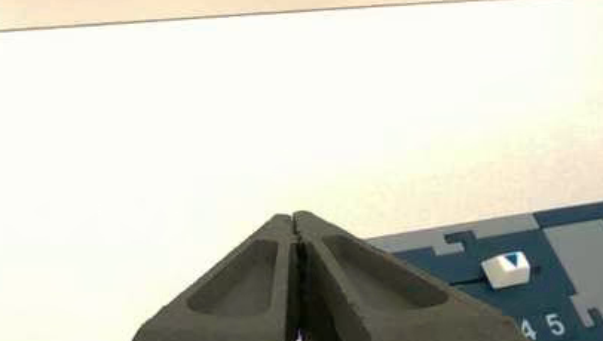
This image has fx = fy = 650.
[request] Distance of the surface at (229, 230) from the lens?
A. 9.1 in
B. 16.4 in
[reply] B
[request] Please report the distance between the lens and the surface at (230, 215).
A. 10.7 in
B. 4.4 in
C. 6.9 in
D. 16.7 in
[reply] D
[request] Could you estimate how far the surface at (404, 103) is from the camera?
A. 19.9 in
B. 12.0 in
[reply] A
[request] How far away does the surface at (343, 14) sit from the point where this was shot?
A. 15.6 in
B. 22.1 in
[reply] B
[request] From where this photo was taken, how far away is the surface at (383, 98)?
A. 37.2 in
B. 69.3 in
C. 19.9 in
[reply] C
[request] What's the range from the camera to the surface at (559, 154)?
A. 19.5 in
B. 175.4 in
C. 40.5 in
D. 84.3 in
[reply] A
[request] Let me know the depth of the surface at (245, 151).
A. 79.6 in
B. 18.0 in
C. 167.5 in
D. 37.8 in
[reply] B
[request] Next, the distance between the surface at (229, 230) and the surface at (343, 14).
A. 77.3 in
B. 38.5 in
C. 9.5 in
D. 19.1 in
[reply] C
